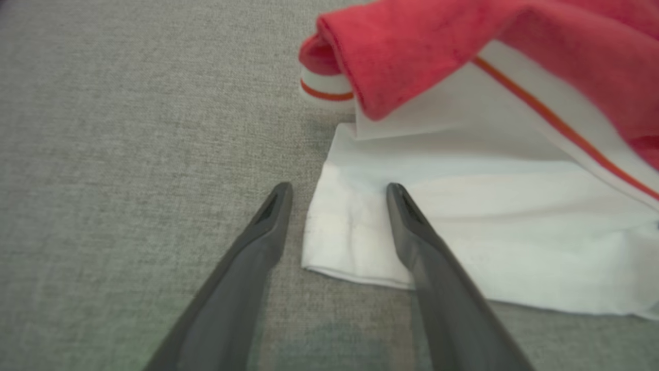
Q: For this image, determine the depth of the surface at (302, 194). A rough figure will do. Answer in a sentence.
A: The depth of the surface at (302, 194) is 9 centimetres.
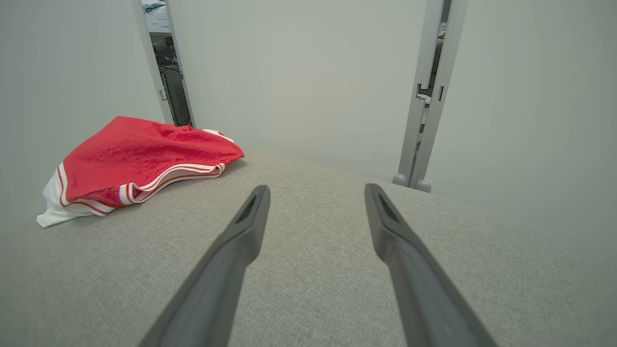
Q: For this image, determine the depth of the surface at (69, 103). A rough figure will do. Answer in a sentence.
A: The depth of the surface at (69, 103) is 64 centimetres.
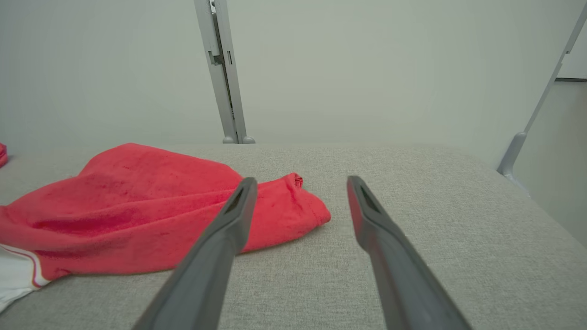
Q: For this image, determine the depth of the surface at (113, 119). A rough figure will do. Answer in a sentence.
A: The depth of the surface at (113, 119) is 75 centimetres.
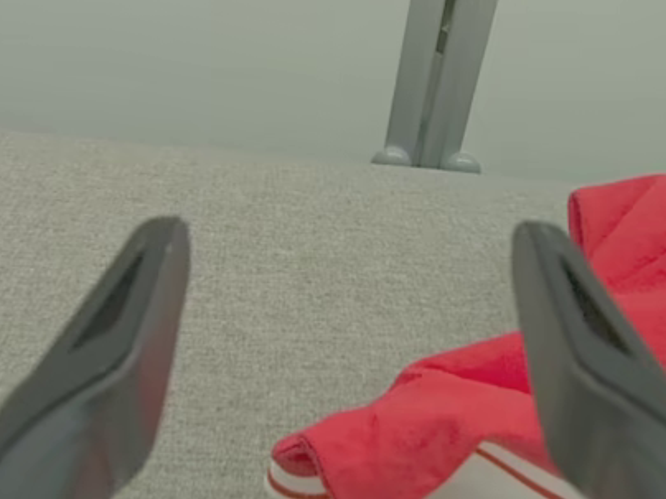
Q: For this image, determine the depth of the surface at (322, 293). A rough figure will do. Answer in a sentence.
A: The depth of the surface at (322, 293) is 33 centimetres.
